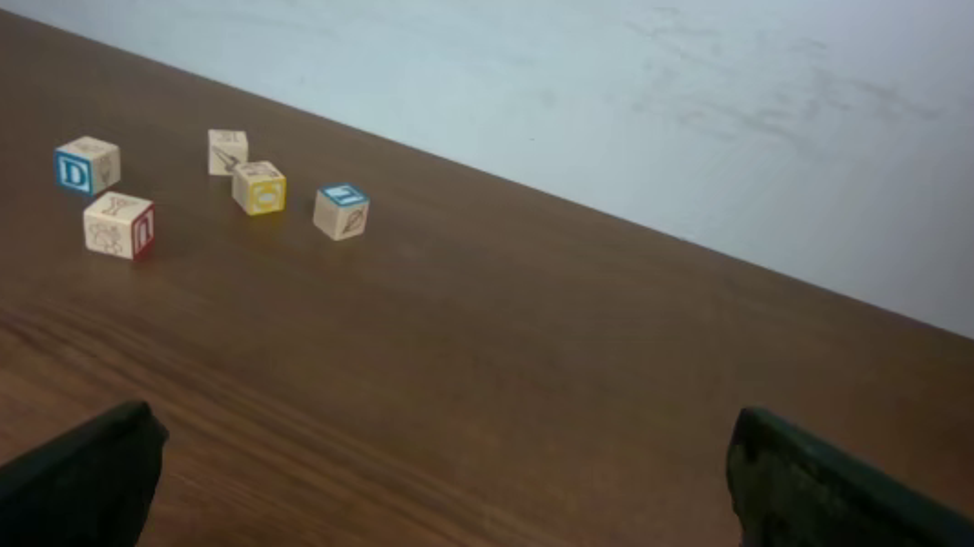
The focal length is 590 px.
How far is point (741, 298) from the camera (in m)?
0.527
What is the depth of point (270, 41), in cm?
65.6
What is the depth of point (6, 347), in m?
0.304
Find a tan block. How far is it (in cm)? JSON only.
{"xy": [121, 216], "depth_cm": 37.2}
